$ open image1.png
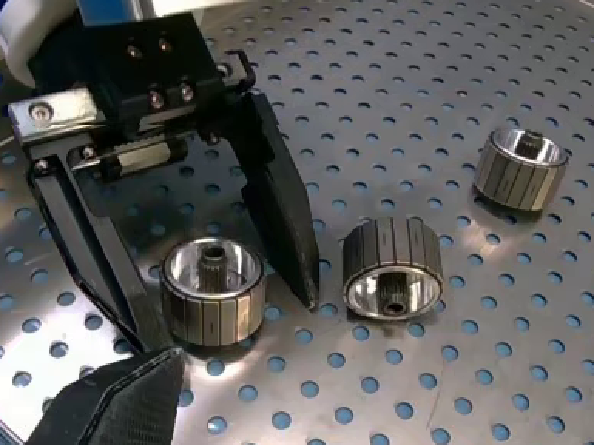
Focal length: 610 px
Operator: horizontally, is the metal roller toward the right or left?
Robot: right
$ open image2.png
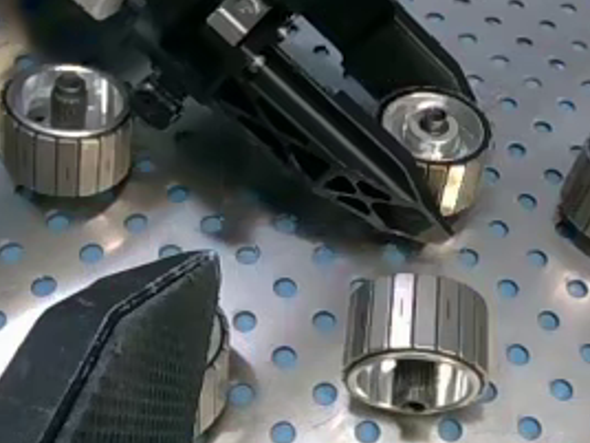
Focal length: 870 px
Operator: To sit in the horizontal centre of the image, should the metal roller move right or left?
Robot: left
